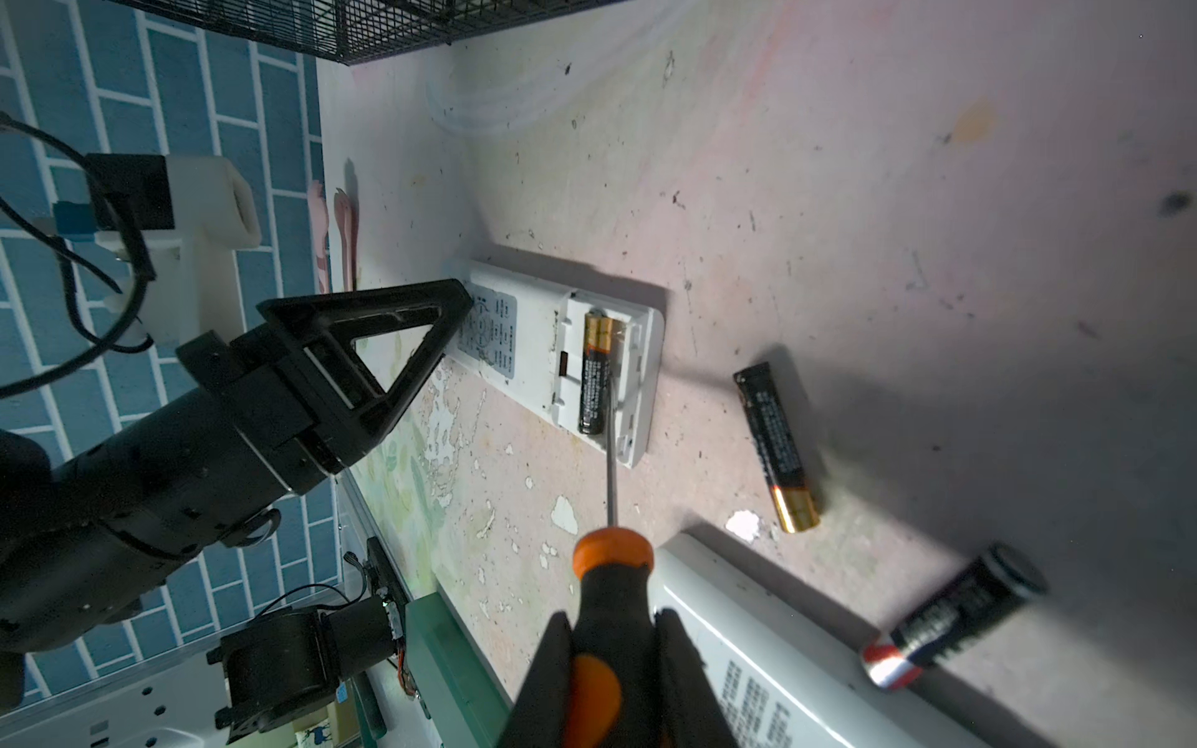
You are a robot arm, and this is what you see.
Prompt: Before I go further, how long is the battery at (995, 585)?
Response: Probably 4.2 cm.

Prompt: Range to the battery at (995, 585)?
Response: It's 8.3 cm away.

